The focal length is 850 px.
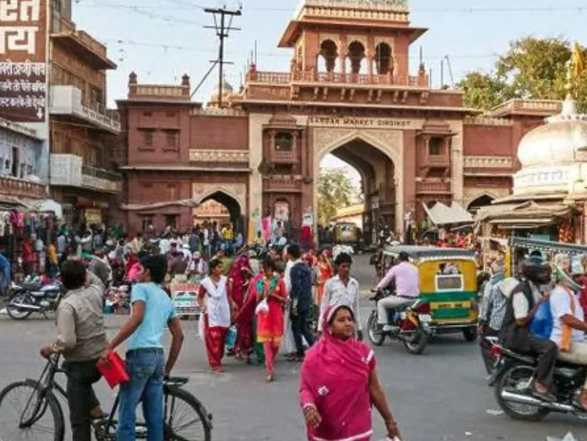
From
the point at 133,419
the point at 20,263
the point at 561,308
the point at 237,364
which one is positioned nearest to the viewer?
the point at 133,419

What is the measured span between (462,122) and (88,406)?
35637 mm

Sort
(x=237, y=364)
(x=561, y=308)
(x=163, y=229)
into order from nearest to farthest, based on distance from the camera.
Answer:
(x=561, y=308) < (x=237, y=364) < (x=163, y=229)

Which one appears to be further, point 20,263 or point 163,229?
point 163,229

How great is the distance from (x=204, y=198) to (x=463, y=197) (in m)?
11.9

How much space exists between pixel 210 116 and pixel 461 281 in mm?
26563

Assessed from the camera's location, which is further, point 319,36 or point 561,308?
point 319,36

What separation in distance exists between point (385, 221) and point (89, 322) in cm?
3567

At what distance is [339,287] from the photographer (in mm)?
10186

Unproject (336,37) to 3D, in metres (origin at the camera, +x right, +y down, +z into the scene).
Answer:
(2.03, -8.48, 39.44)

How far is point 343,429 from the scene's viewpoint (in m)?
3.95

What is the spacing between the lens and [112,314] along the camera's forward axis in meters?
17.2

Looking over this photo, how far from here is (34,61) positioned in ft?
106

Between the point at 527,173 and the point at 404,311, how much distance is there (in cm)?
1625

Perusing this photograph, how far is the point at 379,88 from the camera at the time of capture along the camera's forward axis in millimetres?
37936

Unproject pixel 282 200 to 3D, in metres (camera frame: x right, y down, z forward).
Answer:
(-0.50, -0.88, 37.96)

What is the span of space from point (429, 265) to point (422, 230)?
2330cm

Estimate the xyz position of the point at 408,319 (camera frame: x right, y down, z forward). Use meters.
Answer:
(1.56, 1.34, 11.44)

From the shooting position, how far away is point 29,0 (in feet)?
106

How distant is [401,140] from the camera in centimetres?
3833

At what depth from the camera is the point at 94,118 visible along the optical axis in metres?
34.6

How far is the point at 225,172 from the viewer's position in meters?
37.7

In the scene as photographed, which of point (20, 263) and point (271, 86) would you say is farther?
point (271, 86)
